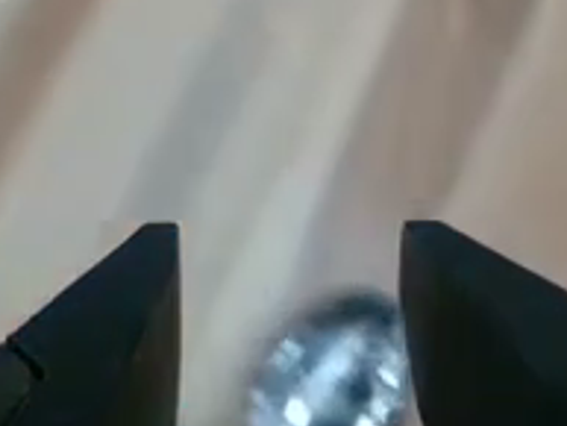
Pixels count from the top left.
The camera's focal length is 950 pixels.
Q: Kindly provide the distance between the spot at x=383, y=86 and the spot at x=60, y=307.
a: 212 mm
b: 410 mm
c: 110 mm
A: a
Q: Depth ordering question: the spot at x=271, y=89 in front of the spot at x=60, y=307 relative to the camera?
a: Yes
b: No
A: b
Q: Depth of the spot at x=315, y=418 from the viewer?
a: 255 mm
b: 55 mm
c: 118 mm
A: a
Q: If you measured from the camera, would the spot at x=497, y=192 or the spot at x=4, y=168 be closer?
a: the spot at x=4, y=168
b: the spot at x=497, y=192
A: b
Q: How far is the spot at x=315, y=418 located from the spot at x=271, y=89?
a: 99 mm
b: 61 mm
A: a
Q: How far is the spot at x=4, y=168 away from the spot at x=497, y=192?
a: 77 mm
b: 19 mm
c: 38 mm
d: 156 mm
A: d
